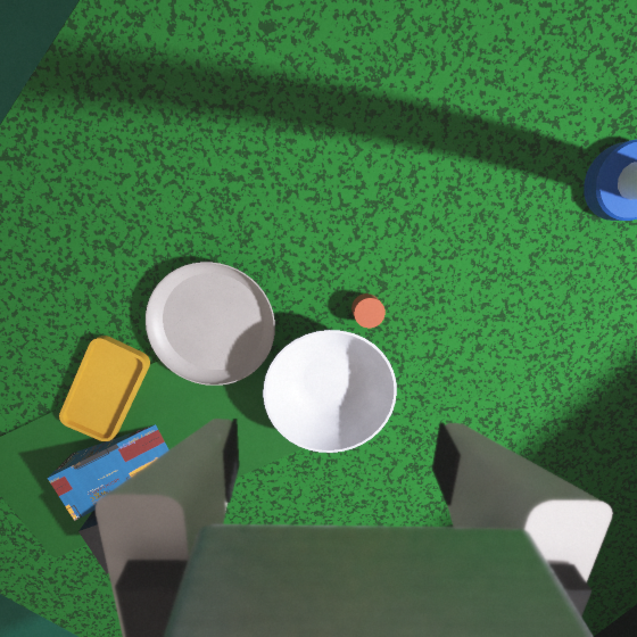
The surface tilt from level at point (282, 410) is 57 degrees.
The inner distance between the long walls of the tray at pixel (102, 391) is 2.6in.
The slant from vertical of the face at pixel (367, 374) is 51 degrees.
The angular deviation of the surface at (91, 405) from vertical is 90 degrees.
